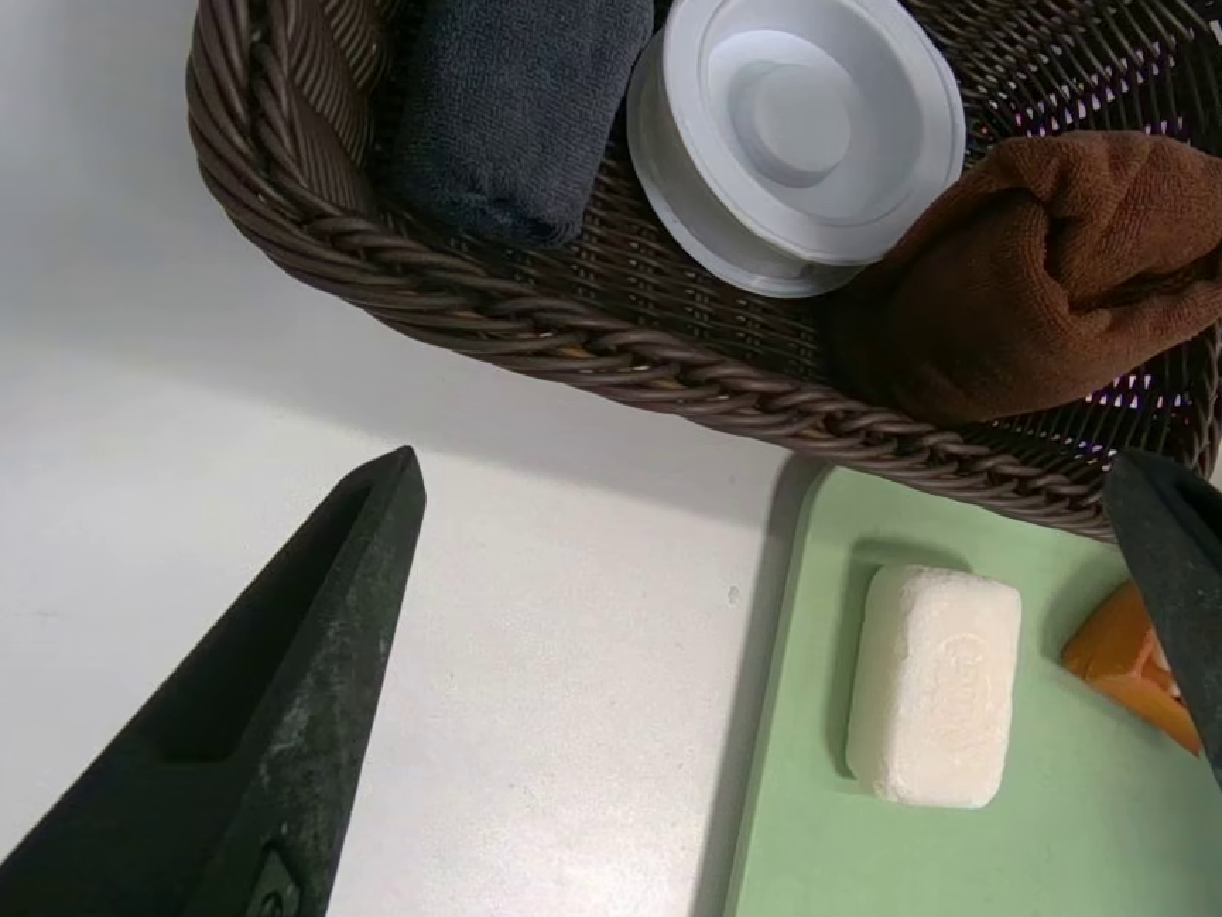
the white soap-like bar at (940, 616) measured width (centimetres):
6.1
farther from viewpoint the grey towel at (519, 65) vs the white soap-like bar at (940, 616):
white soap-like bar
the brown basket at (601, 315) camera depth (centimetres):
20.0
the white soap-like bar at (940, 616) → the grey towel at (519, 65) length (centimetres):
22.5
